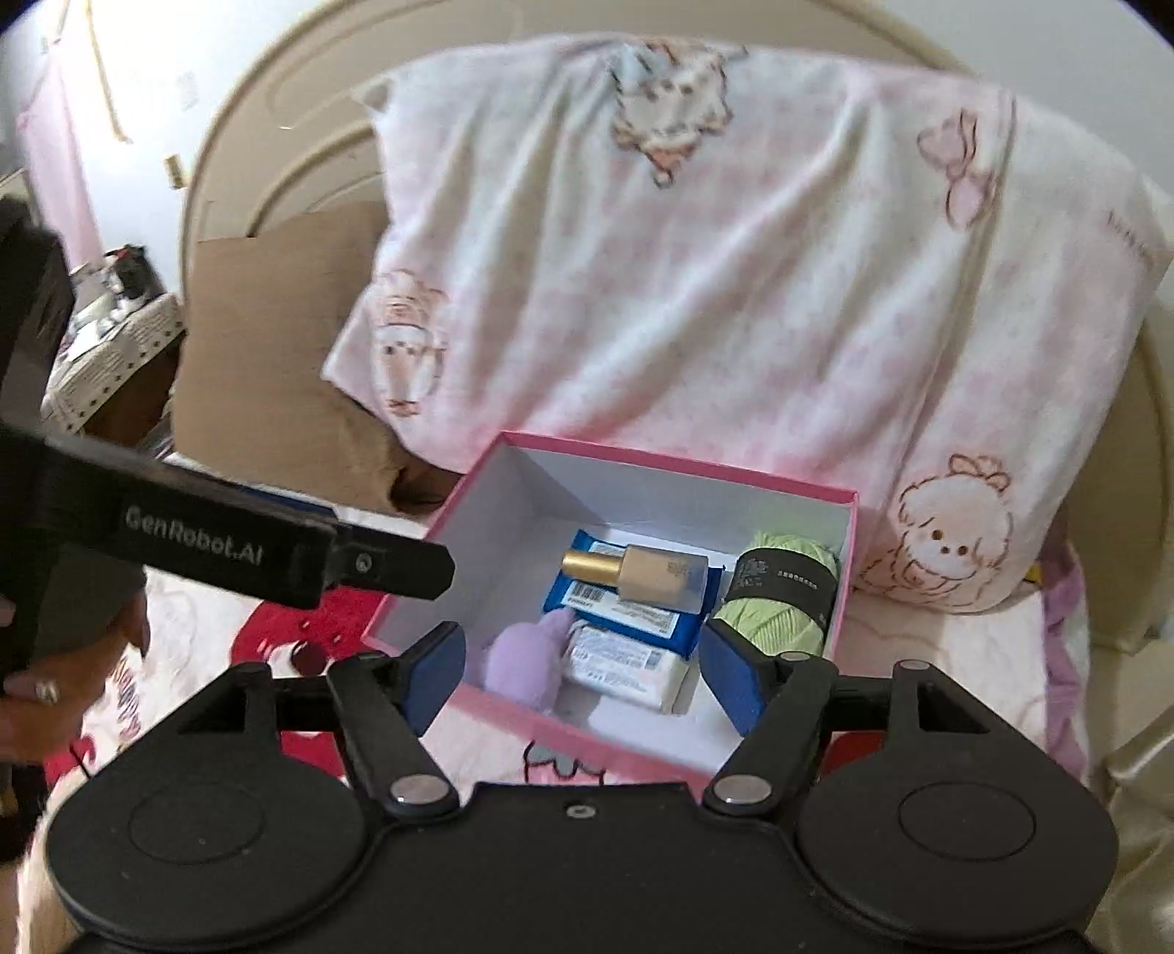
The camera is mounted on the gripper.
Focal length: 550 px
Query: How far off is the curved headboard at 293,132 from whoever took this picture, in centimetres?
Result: 50.6 centimetres.
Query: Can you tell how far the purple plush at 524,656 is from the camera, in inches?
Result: 14.7 inches.
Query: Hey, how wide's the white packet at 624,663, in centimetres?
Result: 4.4 centimetres.
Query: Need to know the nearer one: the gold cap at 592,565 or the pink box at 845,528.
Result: The pink box.
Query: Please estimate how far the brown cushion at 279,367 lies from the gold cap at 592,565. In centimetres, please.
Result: 44.4 centimetres.
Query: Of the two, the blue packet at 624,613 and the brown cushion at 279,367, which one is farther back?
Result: The brown cushion.
